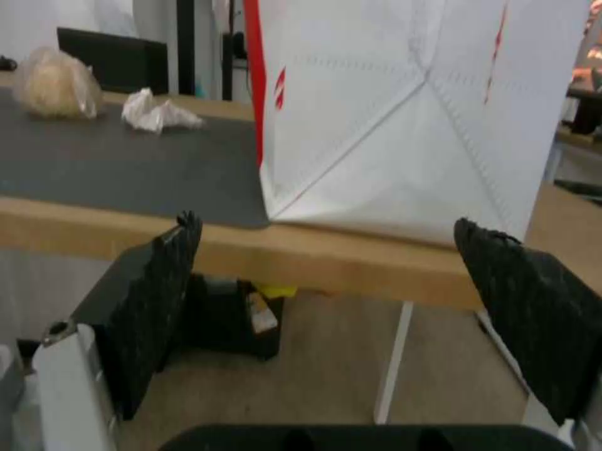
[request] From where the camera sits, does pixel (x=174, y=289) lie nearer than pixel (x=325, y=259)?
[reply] Yes.
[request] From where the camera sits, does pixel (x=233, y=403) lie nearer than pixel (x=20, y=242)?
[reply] No.
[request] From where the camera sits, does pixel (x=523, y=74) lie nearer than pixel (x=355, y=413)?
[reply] Yes.
